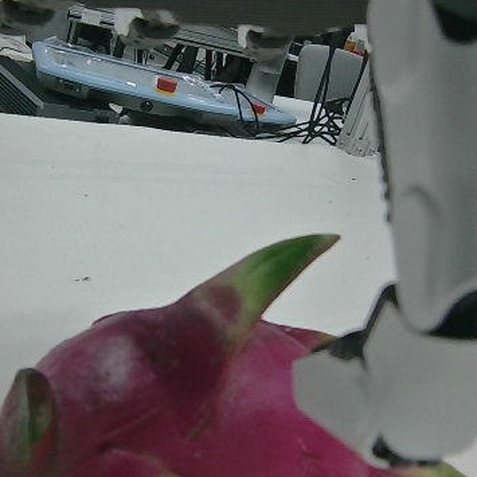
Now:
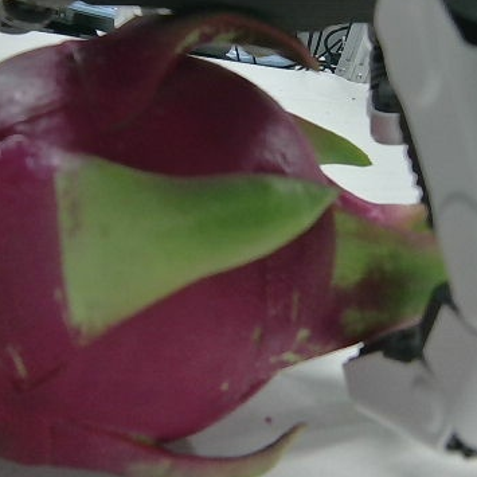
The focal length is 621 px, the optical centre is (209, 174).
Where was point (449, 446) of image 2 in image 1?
on the gripper
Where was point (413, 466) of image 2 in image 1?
out of view
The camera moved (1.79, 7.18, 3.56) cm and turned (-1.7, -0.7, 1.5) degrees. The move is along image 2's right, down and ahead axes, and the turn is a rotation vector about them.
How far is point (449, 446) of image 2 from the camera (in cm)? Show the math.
Match in image 1: it moves with the camera, so can't triangulate
Depth ≈ 10.1 cm
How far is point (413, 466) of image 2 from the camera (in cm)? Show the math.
Match in image 1: out of view, so can't triangulate
Depth ≈ 18.7 cm
